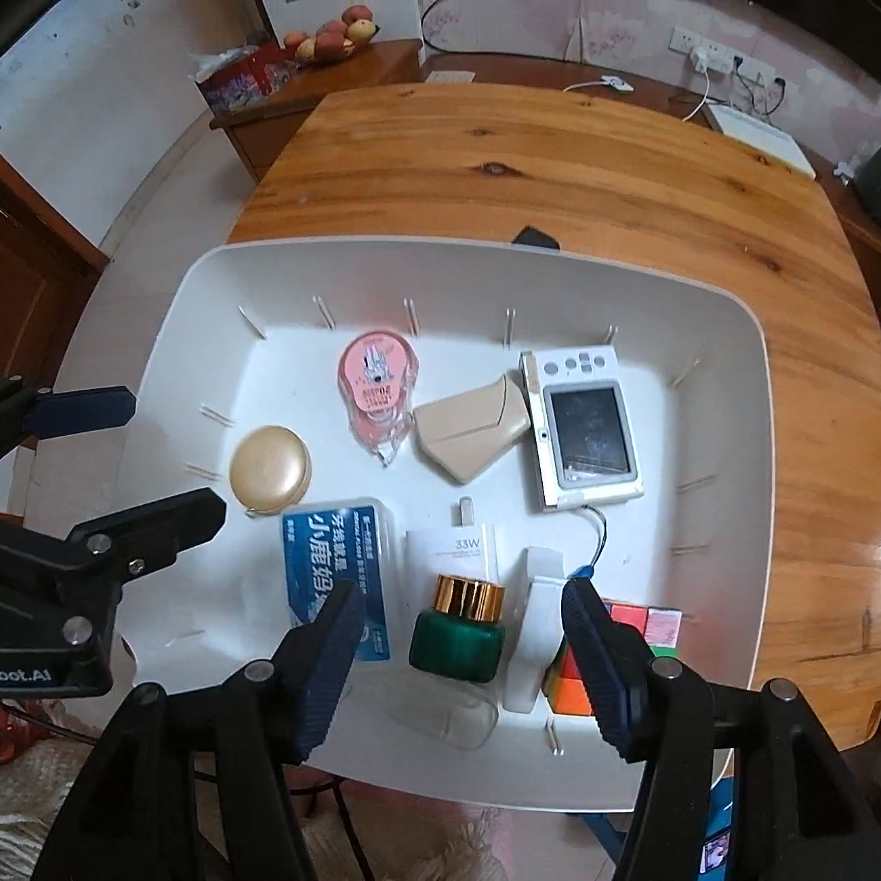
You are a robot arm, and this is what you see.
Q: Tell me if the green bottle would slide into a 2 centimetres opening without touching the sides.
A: nope
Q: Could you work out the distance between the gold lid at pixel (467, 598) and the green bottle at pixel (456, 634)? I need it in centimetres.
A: 1.7 centimetres
